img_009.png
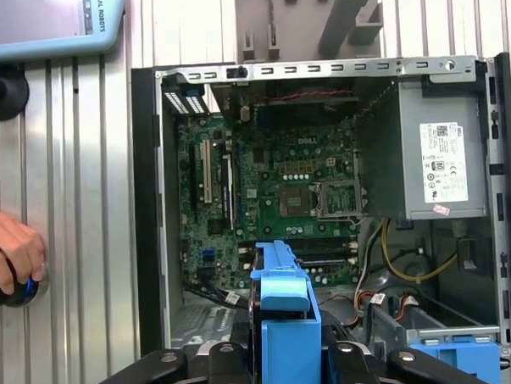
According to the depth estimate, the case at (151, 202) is 12.3in from the camera.
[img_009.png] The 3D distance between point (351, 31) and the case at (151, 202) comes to 14.1in.
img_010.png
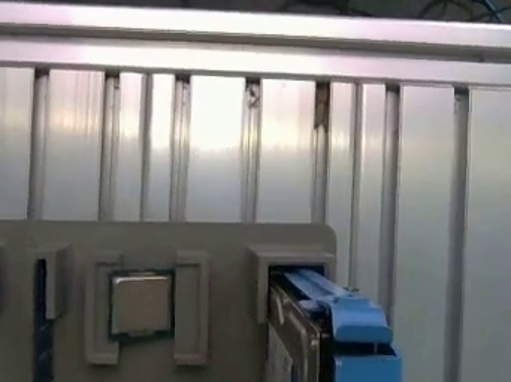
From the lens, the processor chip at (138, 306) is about 12.2in away.
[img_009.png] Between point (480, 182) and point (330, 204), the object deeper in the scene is point (330, 204).
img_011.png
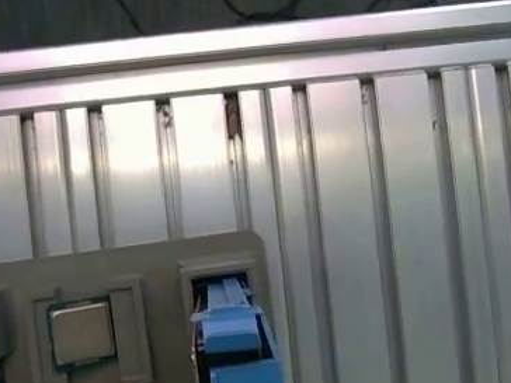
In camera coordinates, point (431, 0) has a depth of 48.0in.
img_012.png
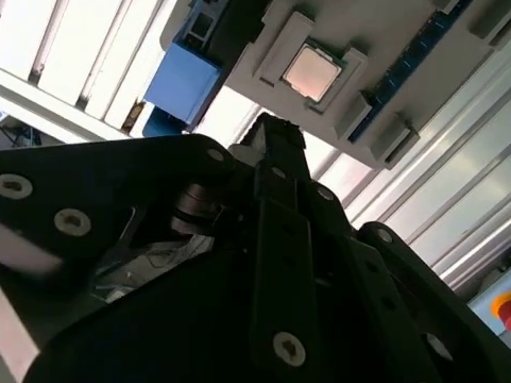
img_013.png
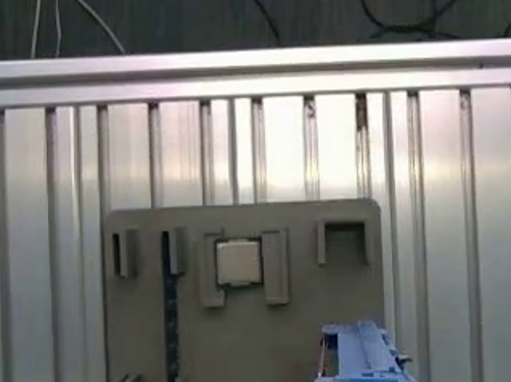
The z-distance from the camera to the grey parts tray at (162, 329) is 18.9in.
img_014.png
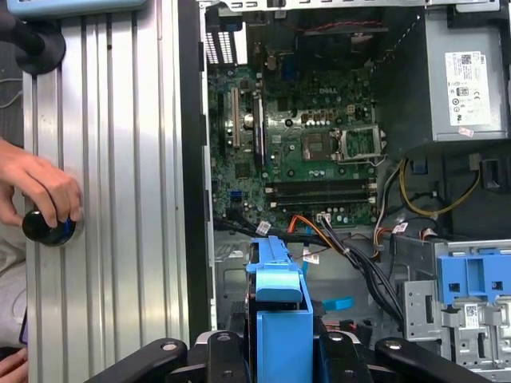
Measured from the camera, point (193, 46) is 12.4in away.
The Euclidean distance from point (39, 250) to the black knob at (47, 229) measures 3.4in.
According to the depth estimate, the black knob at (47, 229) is 16.9in from the camera.
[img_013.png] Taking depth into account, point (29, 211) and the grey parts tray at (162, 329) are 5.5in apart.
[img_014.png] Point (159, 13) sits 19.5in from the camera.
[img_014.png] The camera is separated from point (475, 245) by 12.3in.
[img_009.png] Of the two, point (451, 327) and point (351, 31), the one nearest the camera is point (451, 327).
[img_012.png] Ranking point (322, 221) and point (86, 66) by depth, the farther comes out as point (86, 66).
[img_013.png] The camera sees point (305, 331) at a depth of 18.5in.
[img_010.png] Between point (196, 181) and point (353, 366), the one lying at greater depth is point (196, 181).
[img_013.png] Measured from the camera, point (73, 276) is 19.8in away.
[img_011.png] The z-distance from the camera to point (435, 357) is 13.0in.
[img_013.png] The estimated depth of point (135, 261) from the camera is 19.2in.
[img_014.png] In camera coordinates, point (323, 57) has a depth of 15.1in.
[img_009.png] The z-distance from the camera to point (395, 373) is 4.2in.
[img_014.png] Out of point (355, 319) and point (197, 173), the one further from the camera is point (355, 319).
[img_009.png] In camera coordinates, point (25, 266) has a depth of 17.1in.
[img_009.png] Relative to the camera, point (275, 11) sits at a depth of 19.3in.
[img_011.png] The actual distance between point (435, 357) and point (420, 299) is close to 1.4in.
